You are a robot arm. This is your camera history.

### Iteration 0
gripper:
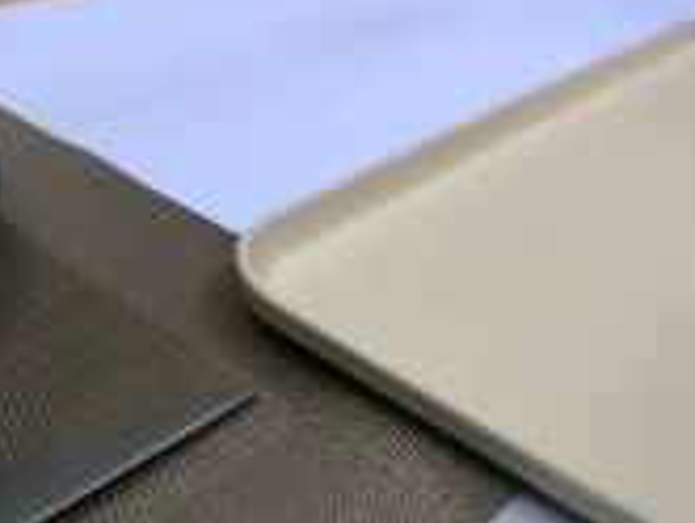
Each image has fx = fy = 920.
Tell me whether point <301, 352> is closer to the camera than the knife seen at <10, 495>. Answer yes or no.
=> no
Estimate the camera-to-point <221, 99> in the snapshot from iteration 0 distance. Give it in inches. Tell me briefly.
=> Point <221, 99> in the snapshot from iteration 0 sits about 15.3 in away.
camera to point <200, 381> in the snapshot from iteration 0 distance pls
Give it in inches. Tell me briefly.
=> Point <200, 381> in the snapshot from iteration 0 sits about 8.9 in away.

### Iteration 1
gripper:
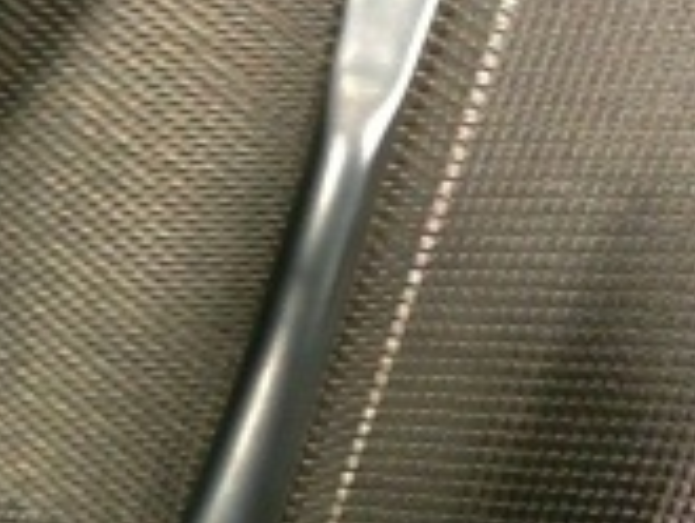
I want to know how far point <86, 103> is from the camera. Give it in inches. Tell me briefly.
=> It's roughly 5.2 in from the lens.

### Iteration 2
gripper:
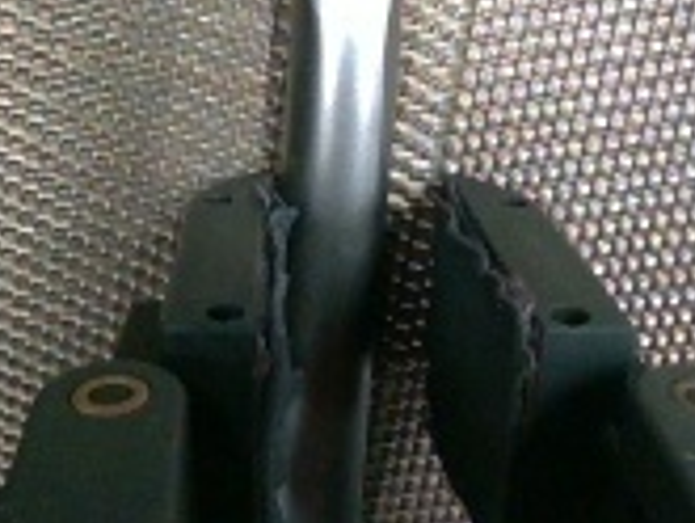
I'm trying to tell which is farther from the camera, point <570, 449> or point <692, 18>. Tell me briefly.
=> My answer is point <692, 18>.
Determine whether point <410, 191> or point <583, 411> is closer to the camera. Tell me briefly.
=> It's point <583, 411>.
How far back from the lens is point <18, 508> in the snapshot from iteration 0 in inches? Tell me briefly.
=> It's about 7.3 in away.

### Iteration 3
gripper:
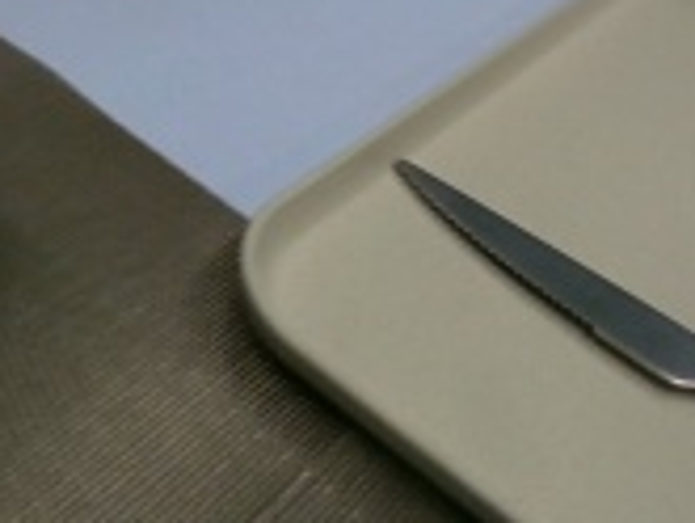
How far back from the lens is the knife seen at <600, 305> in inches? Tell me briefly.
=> That's 9.9 in.
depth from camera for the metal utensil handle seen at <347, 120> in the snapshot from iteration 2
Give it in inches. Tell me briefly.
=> It's 3.7 in away.
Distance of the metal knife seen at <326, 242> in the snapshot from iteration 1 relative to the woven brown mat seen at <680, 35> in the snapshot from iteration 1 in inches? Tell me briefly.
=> Close to 2.1 in.
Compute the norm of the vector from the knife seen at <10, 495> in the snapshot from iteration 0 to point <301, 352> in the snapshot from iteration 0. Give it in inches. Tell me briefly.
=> I get 3.2 in.
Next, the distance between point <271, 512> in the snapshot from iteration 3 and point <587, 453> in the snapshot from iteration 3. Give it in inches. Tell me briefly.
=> Looks like 3.0 in.
